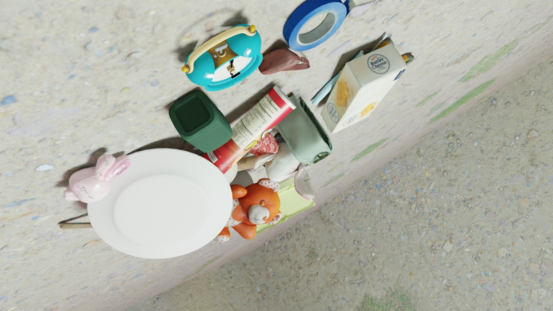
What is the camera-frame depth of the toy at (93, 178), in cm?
59.4
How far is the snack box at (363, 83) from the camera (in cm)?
79.2
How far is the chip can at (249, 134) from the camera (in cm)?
68.9
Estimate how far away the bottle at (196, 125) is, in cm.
60.4
